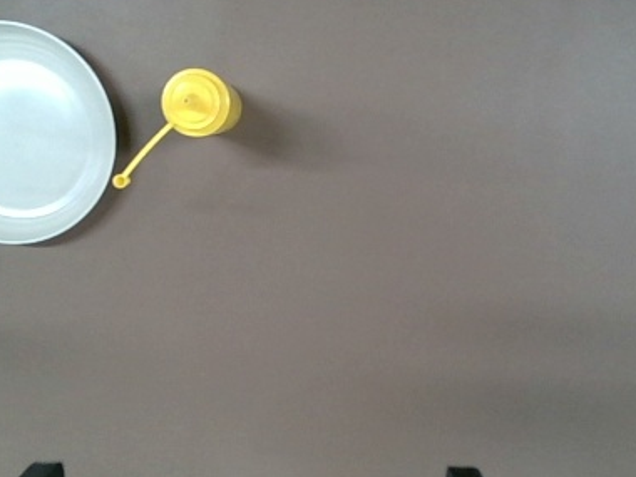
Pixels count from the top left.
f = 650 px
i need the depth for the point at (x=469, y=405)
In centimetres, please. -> ~64.4 centimetres.
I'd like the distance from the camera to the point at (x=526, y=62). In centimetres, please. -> ~58.7 centimetres.
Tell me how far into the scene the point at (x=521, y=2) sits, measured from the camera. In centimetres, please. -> ~57.9 centimetres.
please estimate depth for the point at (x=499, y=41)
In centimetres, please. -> ~58.4 centimetres.
